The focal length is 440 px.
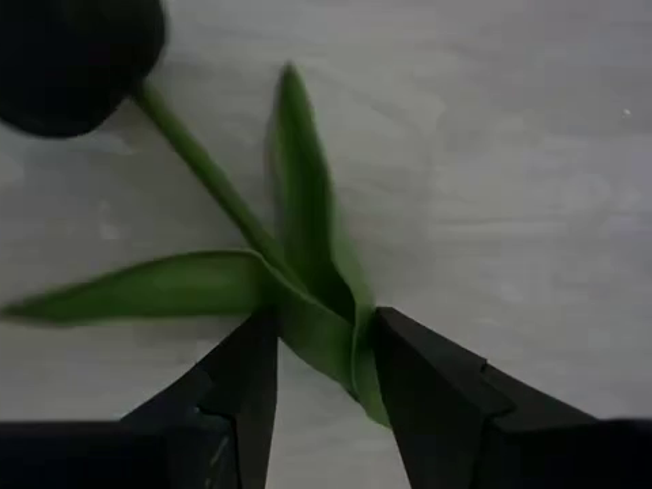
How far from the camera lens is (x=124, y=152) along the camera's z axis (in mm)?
98

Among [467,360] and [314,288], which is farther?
[314,288]

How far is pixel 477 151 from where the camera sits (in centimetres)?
12.3

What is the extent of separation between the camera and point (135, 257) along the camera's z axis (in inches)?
4.13

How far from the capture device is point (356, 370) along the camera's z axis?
121 mm

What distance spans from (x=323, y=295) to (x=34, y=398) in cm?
8.1

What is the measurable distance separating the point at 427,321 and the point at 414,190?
41 millimetres

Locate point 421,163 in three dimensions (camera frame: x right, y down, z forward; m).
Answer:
(0.025, -0.021, 0.120)

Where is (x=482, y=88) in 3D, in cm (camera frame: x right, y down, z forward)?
(4.0, -4.0, 11.8)

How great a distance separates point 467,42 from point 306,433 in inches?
4.64

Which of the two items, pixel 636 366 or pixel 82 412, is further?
pixel 636 366

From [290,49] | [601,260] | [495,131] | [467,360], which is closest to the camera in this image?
[467,360]

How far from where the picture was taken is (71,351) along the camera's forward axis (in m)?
0.107

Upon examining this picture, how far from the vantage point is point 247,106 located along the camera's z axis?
103 millimetres

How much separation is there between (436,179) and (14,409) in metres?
0.129

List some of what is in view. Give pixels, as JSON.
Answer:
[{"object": "dark bud", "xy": [27, 61]}]

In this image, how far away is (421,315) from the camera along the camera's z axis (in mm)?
134

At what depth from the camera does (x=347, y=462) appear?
0.142 metres
